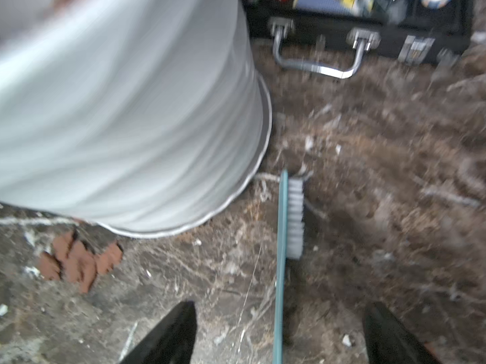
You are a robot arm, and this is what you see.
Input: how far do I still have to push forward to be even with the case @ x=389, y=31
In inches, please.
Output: 8.4
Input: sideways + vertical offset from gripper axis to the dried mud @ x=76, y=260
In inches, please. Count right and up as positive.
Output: -7.7, -2.9
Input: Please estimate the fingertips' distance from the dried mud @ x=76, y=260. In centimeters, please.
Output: 23.1
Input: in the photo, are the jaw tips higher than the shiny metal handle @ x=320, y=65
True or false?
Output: False
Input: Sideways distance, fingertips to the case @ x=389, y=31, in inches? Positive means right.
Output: 4.5
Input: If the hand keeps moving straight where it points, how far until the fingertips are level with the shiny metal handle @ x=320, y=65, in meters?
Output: 0.227
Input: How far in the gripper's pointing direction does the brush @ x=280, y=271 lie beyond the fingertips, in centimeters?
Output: 7.3
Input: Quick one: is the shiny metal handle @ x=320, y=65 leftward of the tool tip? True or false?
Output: False
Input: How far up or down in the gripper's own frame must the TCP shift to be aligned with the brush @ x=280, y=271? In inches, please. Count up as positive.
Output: -2.2
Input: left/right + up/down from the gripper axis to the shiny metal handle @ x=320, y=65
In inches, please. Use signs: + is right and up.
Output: 1.9, 3.3
